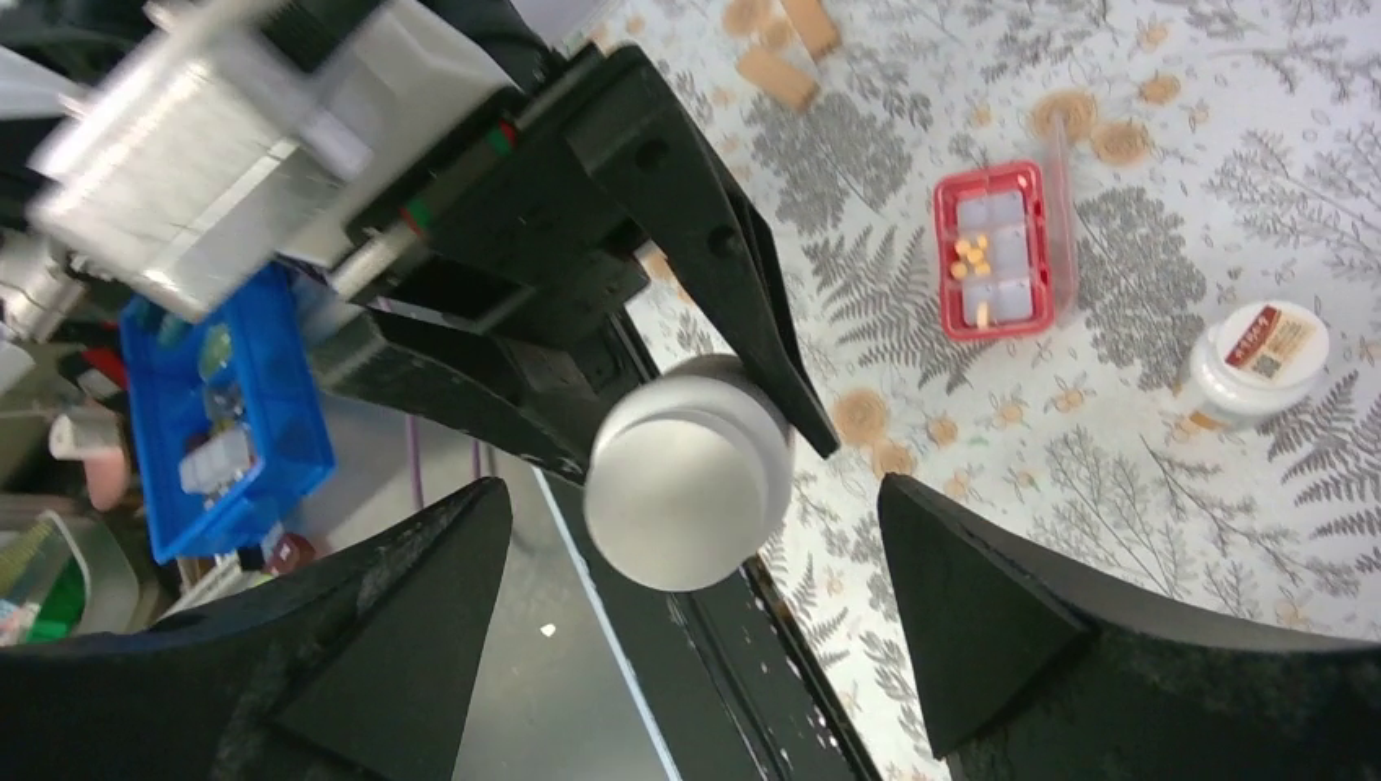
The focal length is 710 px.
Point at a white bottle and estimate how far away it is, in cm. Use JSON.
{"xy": [1258, 357], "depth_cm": 30.2}
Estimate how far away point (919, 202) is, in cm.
49.7
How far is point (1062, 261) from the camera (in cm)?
44.6
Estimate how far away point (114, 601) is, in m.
1.642
